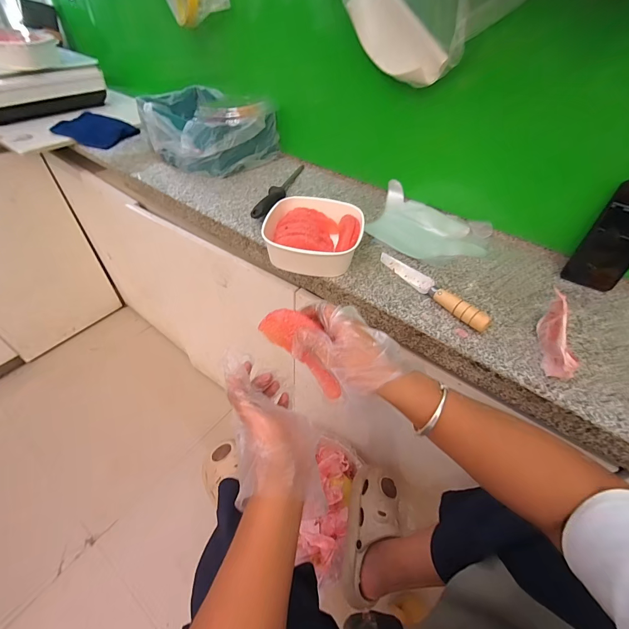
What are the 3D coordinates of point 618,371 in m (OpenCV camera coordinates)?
(0.407, 0.076, 0.421)

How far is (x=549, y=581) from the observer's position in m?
0.37

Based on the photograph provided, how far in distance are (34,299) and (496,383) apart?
1.50 metres

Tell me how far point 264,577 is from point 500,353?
1.250 ft

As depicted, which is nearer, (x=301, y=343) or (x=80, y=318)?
(x=301, y=343)

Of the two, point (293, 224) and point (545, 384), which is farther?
point (293, 224)

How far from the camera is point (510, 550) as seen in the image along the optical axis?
401 mm

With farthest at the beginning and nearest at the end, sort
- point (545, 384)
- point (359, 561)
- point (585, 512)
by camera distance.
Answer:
point (359, 561) > point (545, 384) > point (585, 512)

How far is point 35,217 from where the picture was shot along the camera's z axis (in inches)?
41.12

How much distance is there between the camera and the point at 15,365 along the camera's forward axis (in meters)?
1.22

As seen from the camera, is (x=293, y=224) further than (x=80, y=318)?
No

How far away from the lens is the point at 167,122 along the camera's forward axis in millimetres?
712

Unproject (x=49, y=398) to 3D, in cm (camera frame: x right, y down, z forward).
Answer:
(-107.0, 34.1, 127.4)

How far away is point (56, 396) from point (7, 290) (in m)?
0.46

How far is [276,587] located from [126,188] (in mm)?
882

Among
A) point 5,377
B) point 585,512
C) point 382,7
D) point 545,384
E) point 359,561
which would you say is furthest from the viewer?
point 5,377

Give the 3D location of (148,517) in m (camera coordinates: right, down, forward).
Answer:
(-0.512, 0.628, 0.975)

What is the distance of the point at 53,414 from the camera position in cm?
128.2

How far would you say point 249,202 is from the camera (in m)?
0.67

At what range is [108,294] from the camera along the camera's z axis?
1372 mm

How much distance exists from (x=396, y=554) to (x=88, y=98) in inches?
55.97

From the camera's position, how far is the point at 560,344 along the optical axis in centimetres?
39.8

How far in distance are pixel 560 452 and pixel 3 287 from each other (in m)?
1.52
